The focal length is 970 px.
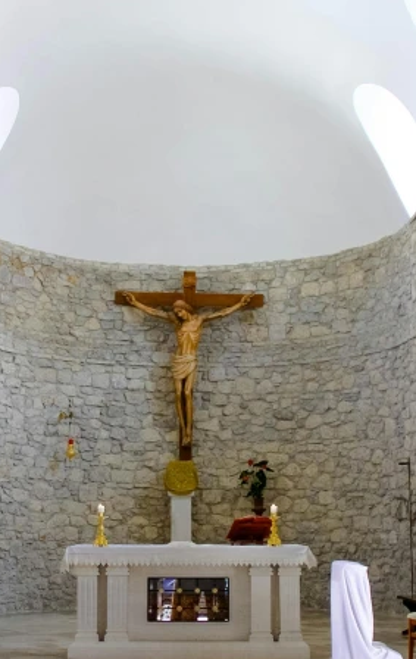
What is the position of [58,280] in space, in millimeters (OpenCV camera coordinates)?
(-2036, -661, 13271)

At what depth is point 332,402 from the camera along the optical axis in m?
13.0

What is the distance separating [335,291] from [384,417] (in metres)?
1.92

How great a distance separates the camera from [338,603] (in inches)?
266

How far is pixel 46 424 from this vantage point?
42.1 feet

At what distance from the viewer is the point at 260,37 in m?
11.7

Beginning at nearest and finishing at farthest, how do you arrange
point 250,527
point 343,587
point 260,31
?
point 343,587, point 250,527, point 260,31

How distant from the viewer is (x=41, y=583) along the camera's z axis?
486 inches

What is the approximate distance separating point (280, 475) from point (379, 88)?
16.7 feet

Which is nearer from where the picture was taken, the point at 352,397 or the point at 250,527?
the point at 250,527

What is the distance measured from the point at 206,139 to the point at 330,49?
2.49 m

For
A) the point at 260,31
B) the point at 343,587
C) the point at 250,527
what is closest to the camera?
the point at 343,587

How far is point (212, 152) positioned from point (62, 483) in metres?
4.89

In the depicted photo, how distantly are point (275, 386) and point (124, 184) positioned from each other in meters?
3.45

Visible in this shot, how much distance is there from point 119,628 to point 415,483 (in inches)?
179

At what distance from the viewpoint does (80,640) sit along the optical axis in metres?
8.34

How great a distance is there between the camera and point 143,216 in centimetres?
1365

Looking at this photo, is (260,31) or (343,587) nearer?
(343,587)

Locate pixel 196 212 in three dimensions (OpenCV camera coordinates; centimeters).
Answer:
(-17, -161, 1371)

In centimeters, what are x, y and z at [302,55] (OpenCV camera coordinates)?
(109, -318, 1175)

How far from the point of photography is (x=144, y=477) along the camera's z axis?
13209 mm

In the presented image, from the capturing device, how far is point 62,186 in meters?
13.2

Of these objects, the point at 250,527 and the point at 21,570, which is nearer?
the point at 250,527
